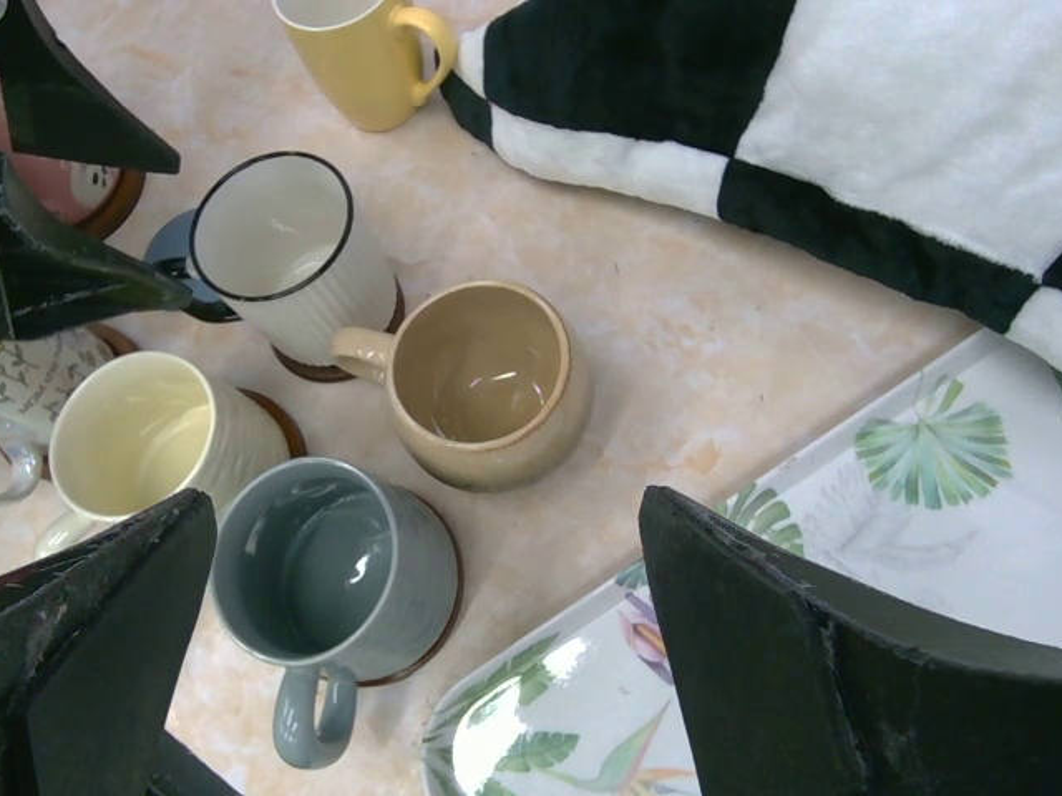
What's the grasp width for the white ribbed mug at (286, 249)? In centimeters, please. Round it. roughly 8 cm
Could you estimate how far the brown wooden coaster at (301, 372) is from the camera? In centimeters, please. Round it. roughly 45 cm
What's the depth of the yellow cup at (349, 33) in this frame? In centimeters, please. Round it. roughly 41 cm
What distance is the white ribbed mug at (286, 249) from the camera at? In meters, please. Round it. roughly 0.42 m
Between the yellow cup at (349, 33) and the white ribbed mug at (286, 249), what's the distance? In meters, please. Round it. roughly 0.13 m
